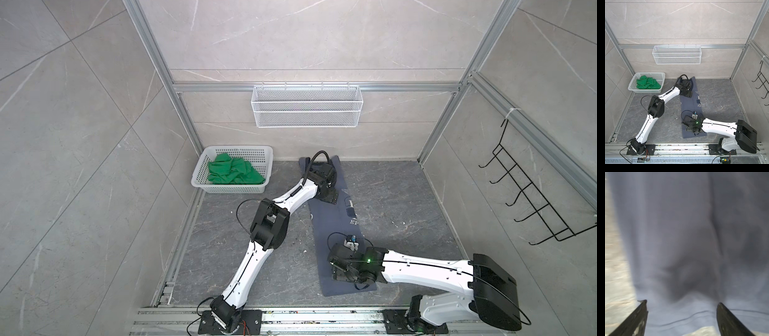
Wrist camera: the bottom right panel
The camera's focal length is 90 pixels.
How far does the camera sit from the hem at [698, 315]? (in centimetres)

14.4 centimetres.

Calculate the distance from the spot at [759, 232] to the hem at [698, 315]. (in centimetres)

Roughly 13.8 centimetres in a straight line.

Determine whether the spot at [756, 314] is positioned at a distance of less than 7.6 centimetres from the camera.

No.

